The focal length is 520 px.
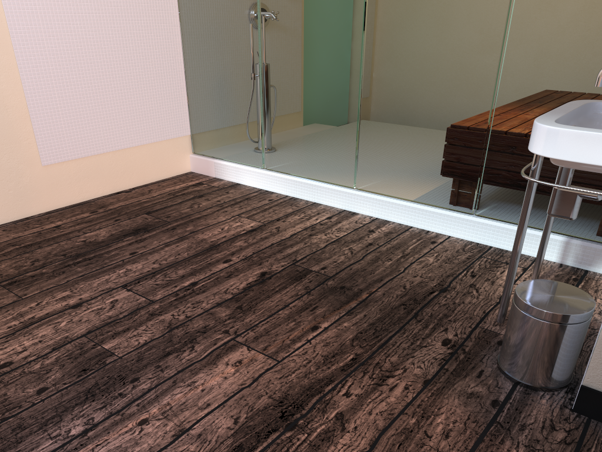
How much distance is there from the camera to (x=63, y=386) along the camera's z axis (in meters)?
1.58

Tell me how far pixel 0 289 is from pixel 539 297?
2.01 m

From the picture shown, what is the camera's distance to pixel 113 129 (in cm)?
315

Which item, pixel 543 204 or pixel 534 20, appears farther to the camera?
pixel 543 204

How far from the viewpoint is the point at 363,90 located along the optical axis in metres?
2.69

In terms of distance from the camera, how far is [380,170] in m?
2.80

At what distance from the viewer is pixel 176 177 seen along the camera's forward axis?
11.8 ft

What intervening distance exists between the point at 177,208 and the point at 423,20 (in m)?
1.64

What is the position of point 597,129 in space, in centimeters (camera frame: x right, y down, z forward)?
(78, -31, 136)

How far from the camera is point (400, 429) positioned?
144 cm

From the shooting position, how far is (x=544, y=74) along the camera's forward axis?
2156mm

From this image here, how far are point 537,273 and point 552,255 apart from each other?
0.33 metres

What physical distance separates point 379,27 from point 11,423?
2234 mm

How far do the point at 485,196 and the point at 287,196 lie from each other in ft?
3.97

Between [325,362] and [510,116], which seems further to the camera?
[510,116]

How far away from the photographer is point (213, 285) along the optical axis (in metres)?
2.16

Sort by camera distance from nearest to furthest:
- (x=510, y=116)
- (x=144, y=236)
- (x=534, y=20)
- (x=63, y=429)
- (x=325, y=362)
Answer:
1. (x=63, y=429)
2. (x=325, y=362)
3. (x=534, y=20)
4. (x=510, y=116)
5. (x=144, y=236)

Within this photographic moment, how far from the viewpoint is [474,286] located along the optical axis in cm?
216

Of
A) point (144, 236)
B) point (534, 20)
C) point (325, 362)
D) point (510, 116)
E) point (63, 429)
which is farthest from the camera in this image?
point (144, 236)

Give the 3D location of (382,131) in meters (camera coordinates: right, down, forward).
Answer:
(0.42, -0.60, 2.71)

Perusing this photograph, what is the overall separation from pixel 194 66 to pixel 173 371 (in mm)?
2342

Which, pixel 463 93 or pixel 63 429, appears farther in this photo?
pixel 463 93

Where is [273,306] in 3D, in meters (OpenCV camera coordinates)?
(-0.11, 0.23, 2.02)
